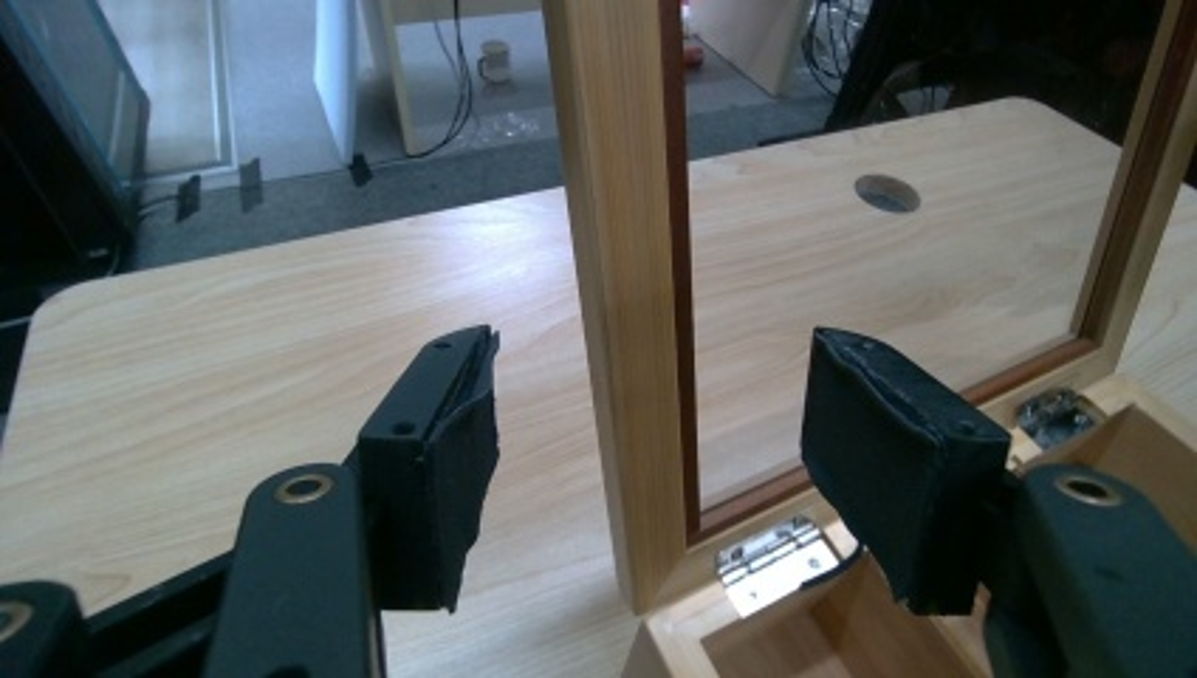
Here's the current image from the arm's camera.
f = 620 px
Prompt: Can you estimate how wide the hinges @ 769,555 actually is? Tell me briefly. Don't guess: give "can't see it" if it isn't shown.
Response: Maybe 1.9 centimeters.

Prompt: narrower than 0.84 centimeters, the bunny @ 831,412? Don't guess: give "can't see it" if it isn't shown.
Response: can't see it

